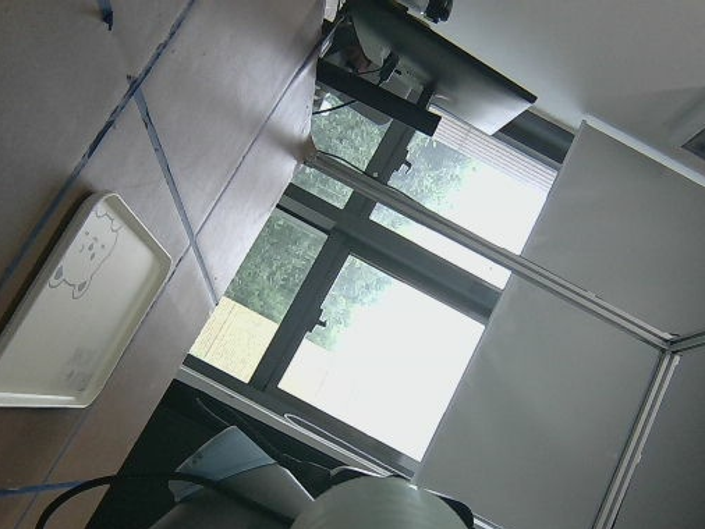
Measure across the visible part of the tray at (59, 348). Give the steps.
True size ≈ 22.5 cm
Opposite edges: (24, 406), (138, 220)
Size in the image = √((138 − 24)² + (406 − 220)²) = 218 px
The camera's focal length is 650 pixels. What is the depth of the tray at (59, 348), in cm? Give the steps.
Depth = focal length × true size ÷ size in the image = 650 × 22.5 ÷ 218 = 67.1 cm
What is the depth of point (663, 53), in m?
2.331
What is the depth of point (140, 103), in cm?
58.5
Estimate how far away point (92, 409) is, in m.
0.904
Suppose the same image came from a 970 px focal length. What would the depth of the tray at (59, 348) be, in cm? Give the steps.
Depth = focal length × true size ÷ size in the image = 970 × 22.5 ÷ 218 = 100.1 cm
